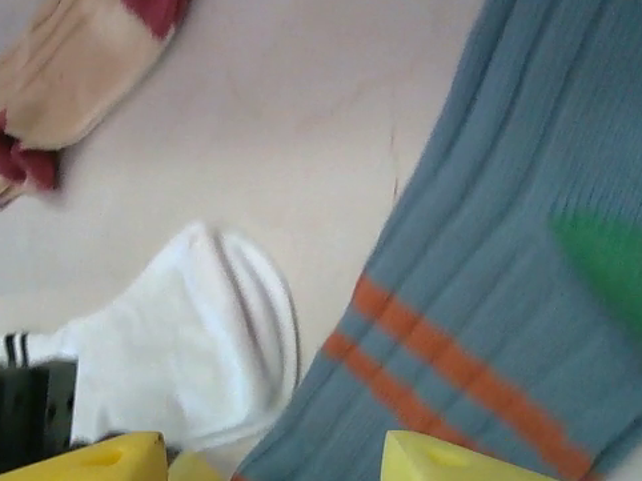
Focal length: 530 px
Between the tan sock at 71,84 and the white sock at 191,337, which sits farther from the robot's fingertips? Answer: the tan sock
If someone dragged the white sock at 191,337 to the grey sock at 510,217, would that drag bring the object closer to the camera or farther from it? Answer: closer
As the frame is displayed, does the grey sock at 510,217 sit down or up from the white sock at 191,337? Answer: up
